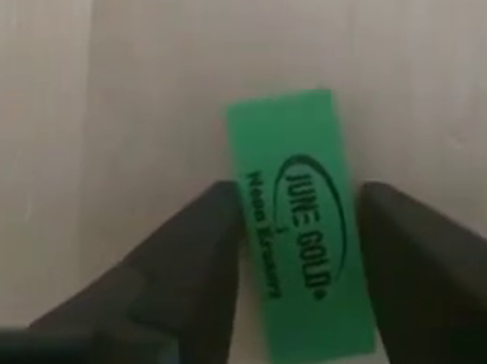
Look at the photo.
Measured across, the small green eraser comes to 1.7 centimetres.
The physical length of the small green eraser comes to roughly 4.2 centimetres.
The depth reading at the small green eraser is 9.4 centimetres.
